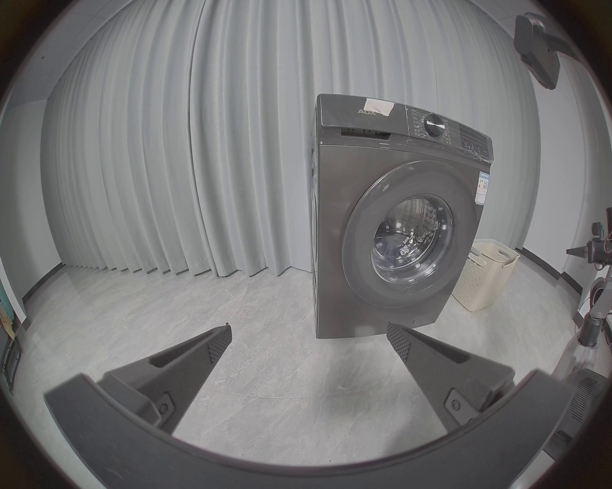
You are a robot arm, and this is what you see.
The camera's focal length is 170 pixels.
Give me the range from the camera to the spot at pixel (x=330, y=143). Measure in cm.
33.2
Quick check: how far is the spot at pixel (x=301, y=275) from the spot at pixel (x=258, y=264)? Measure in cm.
29.8
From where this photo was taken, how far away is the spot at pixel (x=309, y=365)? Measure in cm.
54.8
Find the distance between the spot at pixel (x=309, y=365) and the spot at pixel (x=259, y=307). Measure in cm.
40.3
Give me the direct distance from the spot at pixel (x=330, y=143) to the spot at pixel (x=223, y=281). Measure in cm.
103.5
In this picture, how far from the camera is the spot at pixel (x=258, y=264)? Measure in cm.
109.6
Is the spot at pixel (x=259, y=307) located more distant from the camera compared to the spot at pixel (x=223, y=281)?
No
